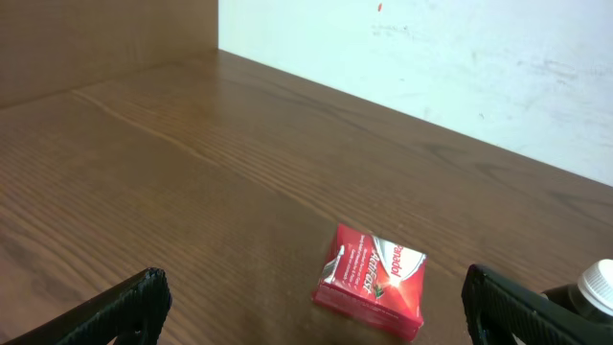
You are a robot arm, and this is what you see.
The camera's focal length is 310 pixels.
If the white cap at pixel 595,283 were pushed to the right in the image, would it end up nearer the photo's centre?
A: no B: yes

A

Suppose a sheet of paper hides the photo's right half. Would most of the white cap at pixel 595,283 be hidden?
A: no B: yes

B

